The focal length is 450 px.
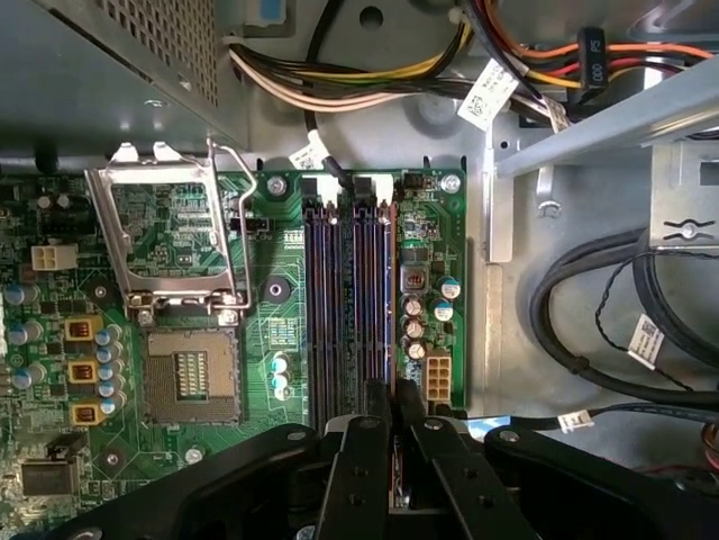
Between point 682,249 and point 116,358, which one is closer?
point 682,249

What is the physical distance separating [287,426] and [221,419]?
0.089 meters

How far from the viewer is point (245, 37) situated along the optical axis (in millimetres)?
187

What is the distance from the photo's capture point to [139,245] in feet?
0.607

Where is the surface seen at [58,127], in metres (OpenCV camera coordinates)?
(-0.098, -0.048, 0.142)

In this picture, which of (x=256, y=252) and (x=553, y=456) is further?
(x=256, y=252)

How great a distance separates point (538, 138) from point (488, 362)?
101 mm

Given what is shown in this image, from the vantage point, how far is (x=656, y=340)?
0.200 metres

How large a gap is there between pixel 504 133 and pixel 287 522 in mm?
165

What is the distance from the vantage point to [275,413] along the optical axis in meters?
0.194

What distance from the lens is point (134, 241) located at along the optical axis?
0.606 feet

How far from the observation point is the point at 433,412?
0.598 feet

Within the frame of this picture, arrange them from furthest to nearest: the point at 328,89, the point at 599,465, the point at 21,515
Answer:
the point at 21,515 → the point at 328,89 → the point at 599,465

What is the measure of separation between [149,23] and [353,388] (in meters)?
0.144

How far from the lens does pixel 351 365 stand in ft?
0.607

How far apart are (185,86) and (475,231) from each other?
0.418 ft

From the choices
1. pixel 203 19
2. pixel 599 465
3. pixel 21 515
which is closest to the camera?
pixel 599 465

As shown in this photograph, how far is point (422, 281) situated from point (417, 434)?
0.079 metres

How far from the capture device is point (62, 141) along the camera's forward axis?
0.162 m

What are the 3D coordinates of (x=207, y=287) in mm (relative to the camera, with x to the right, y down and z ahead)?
(-63, 5, 182)

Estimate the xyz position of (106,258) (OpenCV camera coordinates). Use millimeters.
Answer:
(-108, -7, 187)

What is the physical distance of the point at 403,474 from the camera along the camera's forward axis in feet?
0.423

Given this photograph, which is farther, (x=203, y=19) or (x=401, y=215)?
(x=401, y=215)
